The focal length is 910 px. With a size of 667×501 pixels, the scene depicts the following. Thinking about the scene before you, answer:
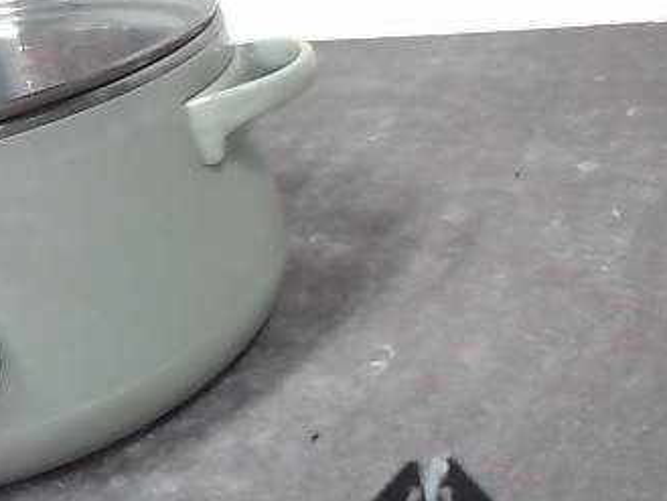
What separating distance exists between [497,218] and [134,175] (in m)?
0.22

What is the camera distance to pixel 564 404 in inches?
13.10

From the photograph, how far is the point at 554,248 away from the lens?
1.432 ft

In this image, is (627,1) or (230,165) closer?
(230,165)

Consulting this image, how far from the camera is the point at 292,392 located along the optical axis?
372 millimetres

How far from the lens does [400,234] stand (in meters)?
0.48

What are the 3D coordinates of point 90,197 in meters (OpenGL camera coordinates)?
(-0.078, 0.017, -0.307)

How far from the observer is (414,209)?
0.50m

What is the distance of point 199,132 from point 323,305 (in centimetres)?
12.3

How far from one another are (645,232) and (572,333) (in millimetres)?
92

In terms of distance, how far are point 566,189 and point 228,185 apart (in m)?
0.22

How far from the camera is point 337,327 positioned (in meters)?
0.41

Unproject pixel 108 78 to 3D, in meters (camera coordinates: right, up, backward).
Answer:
(-0.072, 0.055, -0.310)

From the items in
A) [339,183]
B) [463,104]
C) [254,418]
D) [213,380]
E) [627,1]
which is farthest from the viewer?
[627,1]

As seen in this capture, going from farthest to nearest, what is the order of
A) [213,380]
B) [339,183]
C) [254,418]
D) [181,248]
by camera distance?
1. [339,183]
2. [213,380]
3. [254,418]
4. [181,248]

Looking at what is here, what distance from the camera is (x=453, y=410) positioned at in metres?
0.34

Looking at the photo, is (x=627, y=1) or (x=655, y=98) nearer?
(x=655, y=98)

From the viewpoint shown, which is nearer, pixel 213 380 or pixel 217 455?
pixel 217 455

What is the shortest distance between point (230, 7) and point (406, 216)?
1.411 ft

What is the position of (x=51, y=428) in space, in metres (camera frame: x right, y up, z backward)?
(-0.095, -0.061, -0.321)

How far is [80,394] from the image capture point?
321 millimetres

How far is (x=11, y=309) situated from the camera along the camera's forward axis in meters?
0.30

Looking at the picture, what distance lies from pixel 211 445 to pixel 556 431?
13.1 cm
